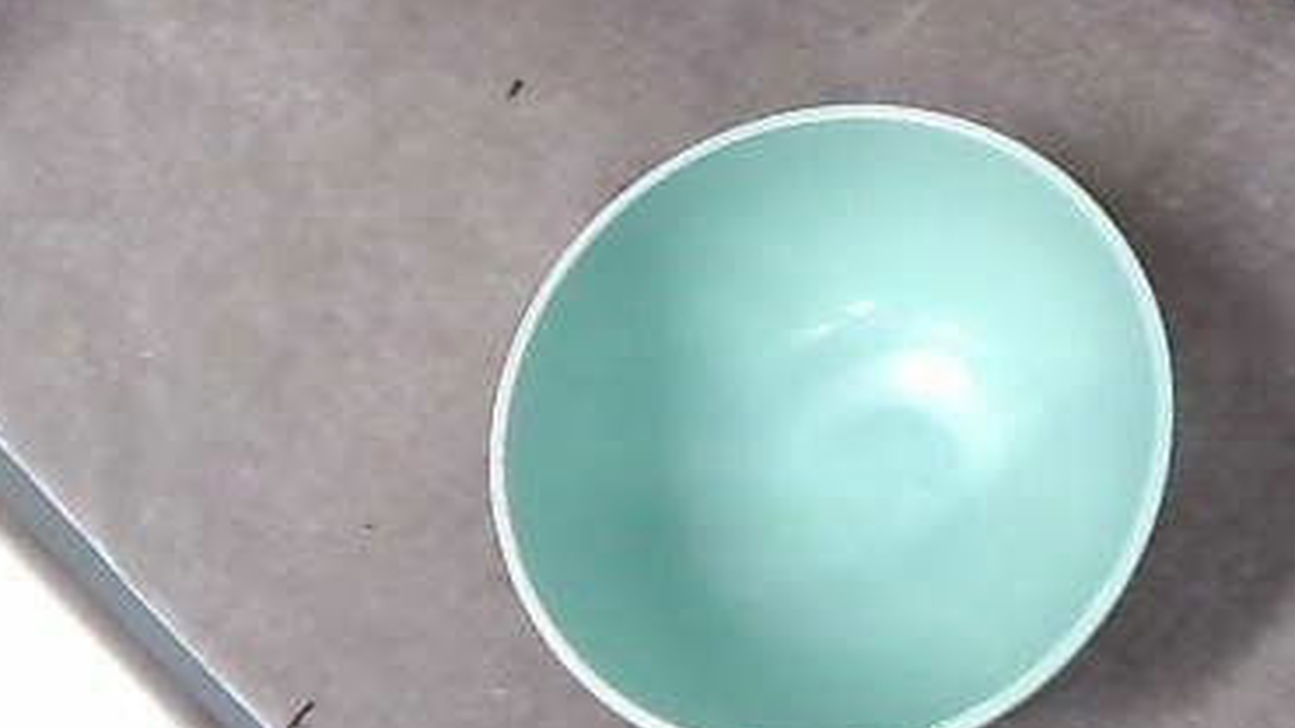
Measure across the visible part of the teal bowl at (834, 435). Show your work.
Real size ≈ 12.1 cm
Edge pixels: (495, 439), (1170, 439)
Size in pixels = 1170 - 495 = 675 px
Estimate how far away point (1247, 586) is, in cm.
29.1
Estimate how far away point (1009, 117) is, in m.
0.335
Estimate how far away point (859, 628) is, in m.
0.307
